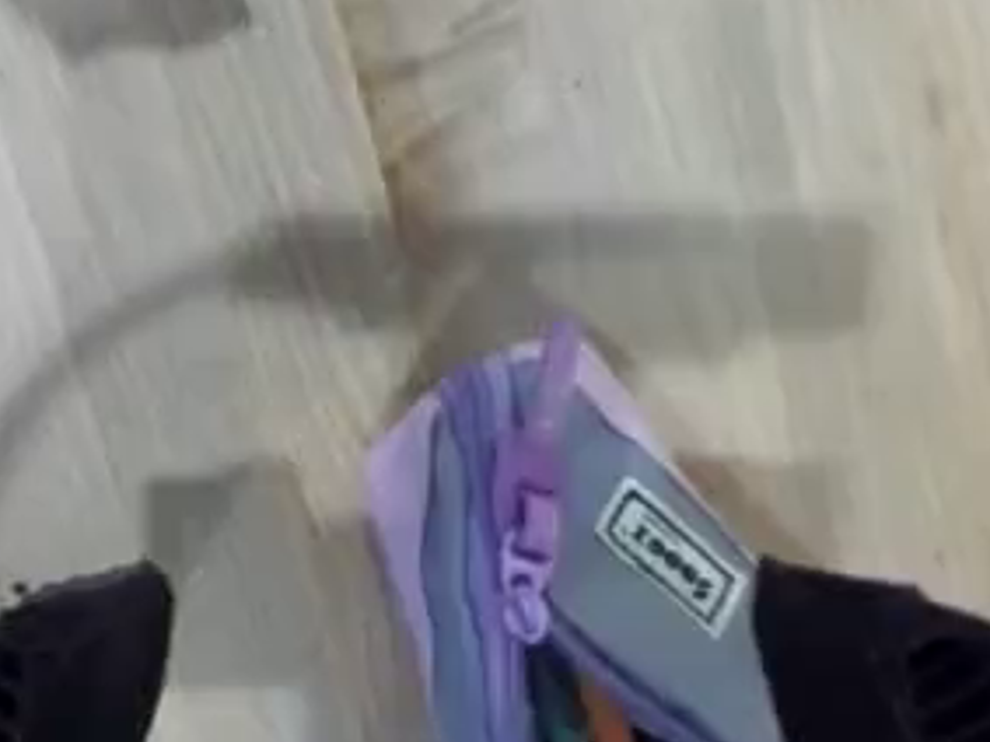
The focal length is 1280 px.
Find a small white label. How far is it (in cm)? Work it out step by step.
Pixel: (645, 533)
Endpoints: (609, 502), (732, 606)
Size in pixels = sqrt((732 - 609)^2 + (606 - 502)^2) = 161 px
Actual size: about 3.9 cm
Depth = focal length * actual size / size in pixels = 1280 * 3.9 / 161 = 31.0 cm
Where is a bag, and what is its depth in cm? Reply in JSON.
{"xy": [568, 572], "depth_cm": 28.1}
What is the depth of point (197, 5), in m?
0.33
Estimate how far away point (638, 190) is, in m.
0.34
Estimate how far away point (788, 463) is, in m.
0.35
